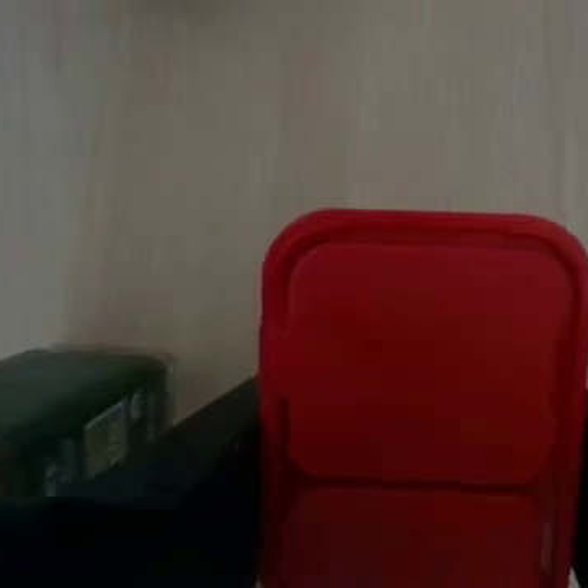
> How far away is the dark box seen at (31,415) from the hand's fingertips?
About 2.8 in
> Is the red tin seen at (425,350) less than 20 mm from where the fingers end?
Nope
